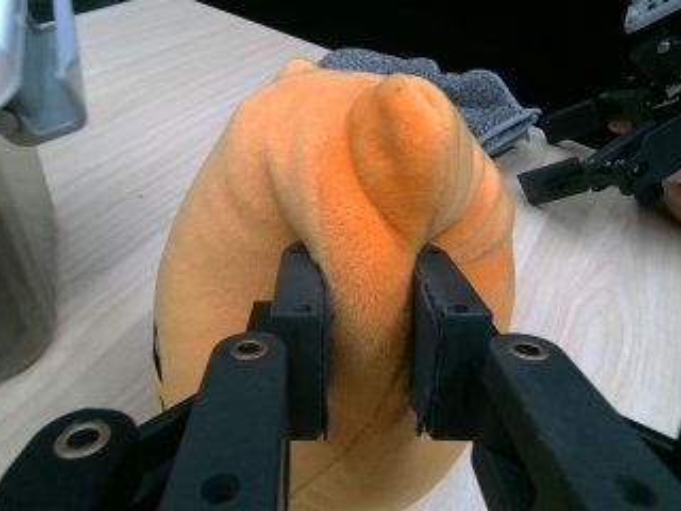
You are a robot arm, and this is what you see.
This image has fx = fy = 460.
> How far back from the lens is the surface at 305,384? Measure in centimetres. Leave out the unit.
7.7
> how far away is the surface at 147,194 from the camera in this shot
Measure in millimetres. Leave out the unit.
284
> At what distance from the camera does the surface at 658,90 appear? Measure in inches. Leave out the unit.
11.7
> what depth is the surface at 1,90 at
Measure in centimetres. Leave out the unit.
11.6
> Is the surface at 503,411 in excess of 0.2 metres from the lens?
no
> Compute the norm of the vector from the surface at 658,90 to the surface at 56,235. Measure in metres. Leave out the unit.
0.373
